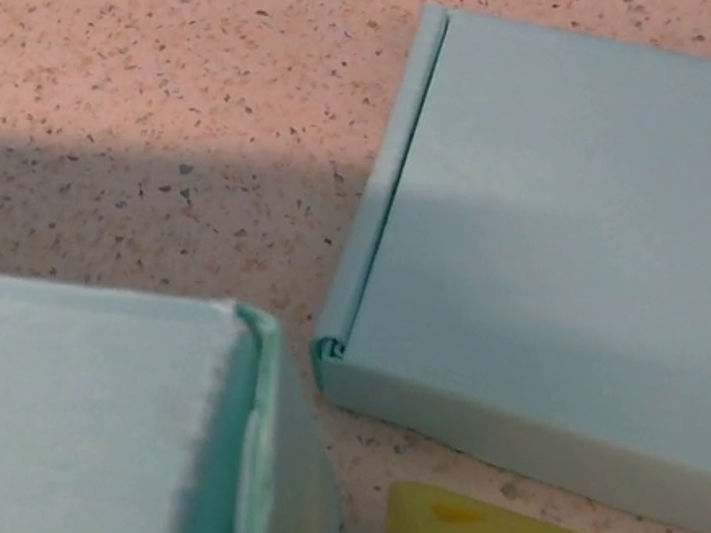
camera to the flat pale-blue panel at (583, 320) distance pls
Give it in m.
Roughly 0.133m from the viewpoint.
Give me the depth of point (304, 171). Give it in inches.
7.7in or so.
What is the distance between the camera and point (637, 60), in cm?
Close to 16.3cm.
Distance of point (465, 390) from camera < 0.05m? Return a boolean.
False
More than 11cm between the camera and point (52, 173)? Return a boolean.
True
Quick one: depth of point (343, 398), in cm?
Roughly 15.3cm.
